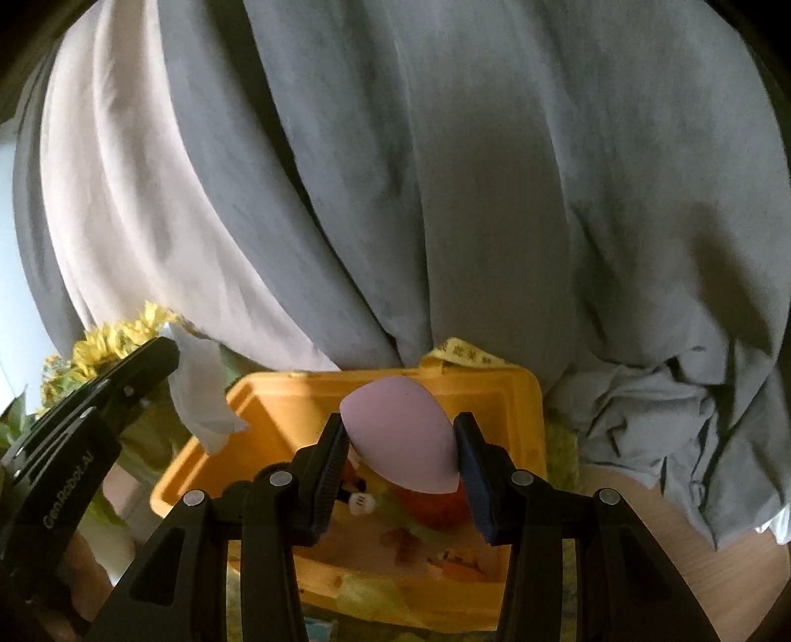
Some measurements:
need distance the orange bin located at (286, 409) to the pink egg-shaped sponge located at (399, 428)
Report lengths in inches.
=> 9.7 inches.
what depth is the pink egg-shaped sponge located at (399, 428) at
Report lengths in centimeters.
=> 9.6 centimeters.
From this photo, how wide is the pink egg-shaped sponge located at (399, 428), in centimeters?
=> 3.1 centimeters.
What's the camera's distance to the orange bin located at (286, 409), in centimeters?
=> 30.6 centimeters.
